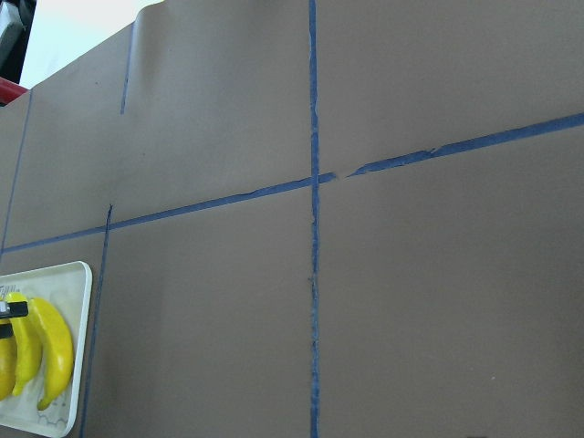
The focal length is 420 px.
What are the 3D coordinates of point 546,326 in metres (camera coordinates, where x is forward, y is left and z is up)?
(0.316, -0.190, -0.082)

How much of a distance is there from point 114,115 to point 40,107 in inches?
13.22

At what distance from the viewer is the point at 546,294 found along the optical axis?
0.32 metres

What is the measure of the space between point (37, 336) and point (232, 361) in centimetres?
41.1

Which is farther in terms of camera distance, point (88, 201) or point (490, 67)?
point (88, 201)

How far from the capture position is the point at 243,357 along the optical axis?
47.2cm

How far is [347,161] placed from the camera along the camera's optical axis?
17.72 inches

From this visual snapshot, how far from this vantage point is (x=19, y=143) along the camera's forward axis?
3.241 ft

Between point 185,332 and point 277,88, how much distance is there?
0.33 metres

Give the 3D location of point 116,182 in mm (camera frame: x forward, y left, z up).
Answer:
(705, 295, 58)

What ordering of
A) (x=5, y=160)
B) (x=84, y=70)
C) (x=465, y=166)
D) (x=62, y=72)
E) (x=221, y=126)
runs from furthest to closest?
(x=5, y=160)
(x=62, y=72)
(x=84, y=70)
(x=221, y=126)
(x=465, y=166)

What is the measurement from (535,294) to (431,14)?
29.1 cm

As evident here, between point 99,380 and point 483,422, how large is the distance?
525 mm

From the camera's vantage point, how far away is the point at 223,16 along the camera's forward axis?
634mm

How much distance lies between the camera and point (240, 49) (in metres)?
0.59

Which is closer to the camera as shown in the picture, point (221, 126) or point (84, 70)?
point (221, 126)

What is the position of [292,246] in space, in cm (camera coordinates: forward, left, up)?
(46.7, 0.1, -3.2)

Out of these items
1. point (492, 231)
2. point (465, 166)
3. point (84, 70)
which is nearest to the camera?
point (492, 231)

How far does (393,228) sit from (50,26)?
1.38m

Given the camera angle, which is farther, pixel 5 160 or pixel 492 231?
pixel 5 160

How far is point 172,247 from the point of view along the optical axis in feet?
1.92

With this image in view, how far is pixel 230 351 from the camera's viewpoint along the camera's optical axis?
19.08 inches

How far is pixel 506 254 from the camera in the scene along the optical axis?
13.46 inches
